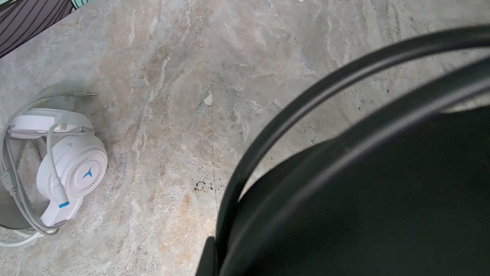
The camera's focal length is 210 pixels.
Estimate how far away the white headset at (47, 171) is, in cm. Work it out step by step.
Physical span ~ 15.5 cm
Edges: (1, 135), (82, 198)
Apparent span = sqrt((82 - 1)**2 + (198 - 135)**2) = 103 px
Depth = focal length * physical span / apparent span = 210 * 15.5 / 103 = 31.6 cm
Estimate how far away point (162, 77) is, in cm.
39.4
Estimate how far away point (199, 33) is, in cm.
40.4
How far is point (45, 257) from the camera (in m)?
0.351
